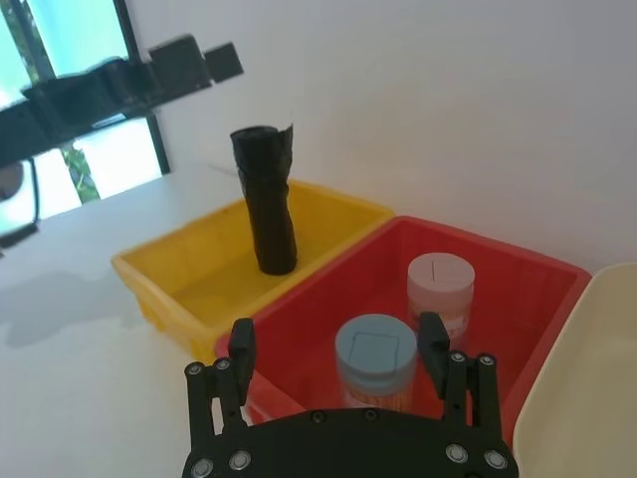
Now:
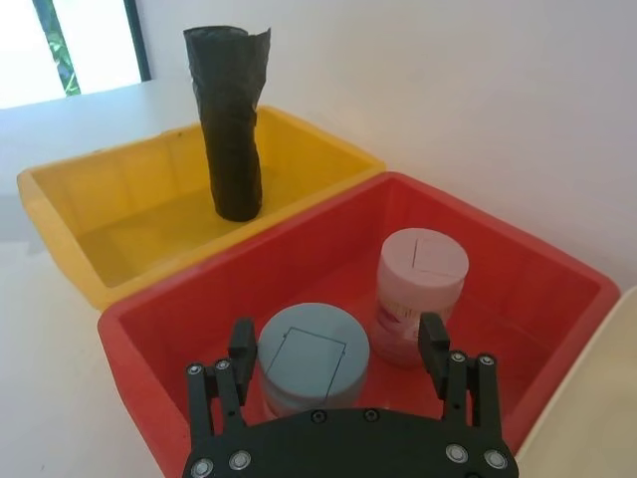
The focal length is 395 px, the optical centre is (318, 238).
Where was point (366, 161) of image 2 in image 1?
[379, 211]
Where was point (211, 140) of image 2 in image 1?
[255, 212]
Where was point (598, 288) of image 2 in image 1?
[575, 277]
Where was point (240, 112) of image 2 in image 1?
[277, 187]
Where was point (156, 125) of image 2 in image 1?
[191, 208]
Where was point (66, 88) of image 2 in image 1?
[77, 189]
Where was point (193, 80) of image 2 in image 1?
[239, 169]
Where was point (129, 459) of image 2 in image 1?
hidden
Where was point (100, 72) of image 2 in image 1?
[118, 170]
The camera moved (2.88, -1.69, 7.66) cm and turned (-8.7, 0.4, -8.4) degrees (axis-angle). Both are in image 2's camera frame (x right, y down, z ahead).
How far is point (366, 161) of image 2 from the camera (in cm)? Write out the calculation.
In image 1: (379, 211)
Lens distortion: small
Without the rotation = (379, 211) rotated by (8.7, -0.4, 8.4) degrees = (385, 159)
Disparity in x = 385 − 366 = 19 px
Pixels from centre = 385 − 318 = 67 px
Depth = (focal length × move right − pixels from centre × move ahead) / disparity = (395 × 2.88 − 67 × 7.66) / 19 = (1137.6 − 513.22) / 19 = 624.38 / 19 = 32.9 cm
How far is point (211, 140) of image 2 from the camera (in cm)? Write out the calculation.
In image 1: (255, 212)
Lens distortion: small
Without the rotation = (255, 212) rotated by (8.7, -0.4, 8.4) degrees = (260, 141)
Disparity in x = 260 − 211 = 49 px
Pixels from centre = 260 − 318 = -58 px
Depth = (focal length × move right − pixels from centre × move ahead) / disparity = (395 × 2.88 − (-58) × 7.66) / 49 = (1137.6 − (-444.28)) / 49 = 1581.88 / 49 = 32.3 cm
